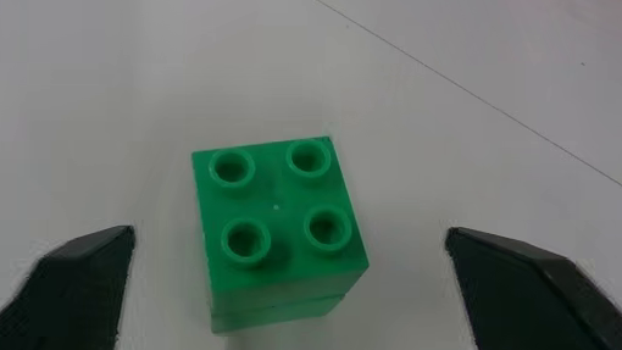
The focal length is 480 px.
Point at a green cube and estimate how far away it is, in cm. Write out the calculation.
Position in the image: (278, 229)
Edges: (204, 242), (356, 224)
Size in the image = √((356 − 204)² + (242 − 224)²) = 153 px
True size ≈ 3.2 cm
Distance from the camera = focal length × true size / size in the image = 480 × 3.2 / 153 = 10.0 cm
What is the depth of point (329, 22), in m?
0.178
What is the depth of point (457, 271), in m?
0.096
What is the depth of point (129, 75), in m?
0.159
